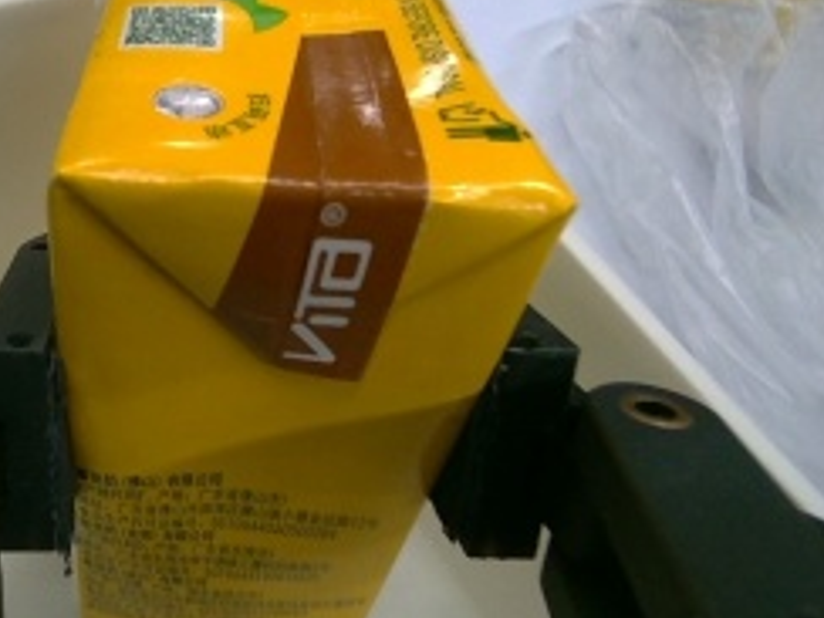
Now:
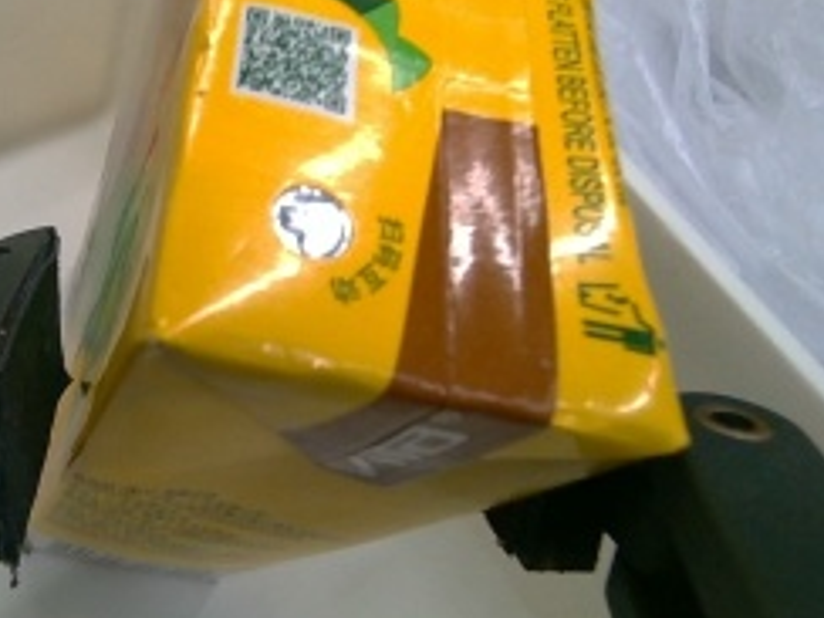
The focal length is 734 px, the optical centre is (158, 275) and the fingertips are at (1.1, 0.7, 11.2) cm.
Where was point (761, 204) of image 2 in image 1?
[807, 323]
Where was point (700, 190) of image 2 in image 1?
[744, 314]
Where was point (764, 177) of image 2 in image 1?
[809, 296]
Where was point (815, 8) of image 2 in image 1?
out of view
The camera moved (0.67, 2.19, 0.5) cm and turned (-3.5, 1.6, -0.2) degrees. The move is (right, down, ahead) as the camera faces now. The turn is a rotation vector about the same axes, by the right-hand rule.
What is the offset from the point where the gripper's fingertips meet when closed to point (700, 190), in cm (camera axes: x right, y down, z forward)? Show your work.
Match in image 1: (744, 314)
Lens distortion: small
With the camera's turn undone = (744, 314) rotated by (3.5, -1.6, 0.2) degrees = (710, 271)
Parallax in y = 271 - 190 = 81 px
Pixels from centre = 271 - 275 = -4 px
Depth = (focal length × move down - pixels from centre × move ahead) / parallax = (734 × 2.19 - (-4) × 0.5) / 81 = (1607.46 - (-2)) / 81 = 1609.46 / 81 = 19.9 cm
Right of the camera ≈ 14.9 cm
Down from the camera ≈ -2.3 cm
From the fingertips = (right, down, depth) - fingertips = (14.9, -2.3, 19.9) - (1.1, 0.7, 11.2) = (13.8, -3.0, 8.7) cm
Between the fingers? no
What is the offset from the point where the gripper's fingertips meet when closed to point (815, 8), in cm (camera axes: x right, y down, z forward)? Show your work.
Match in image 1: out of view, so can't triangulate
Estimated depth ≈ 18.8 cm
Right of the camera ≈ 17.0 cm
Down from the camera ≈ -6.9 cm
From the fingertips = (right, down, depth) - fingertips = (17.0, -6.9, 18.8) - (1.1, 0.7, 11.2) = (15.9, -7.6, 7.6) cm
Between the fingers? no
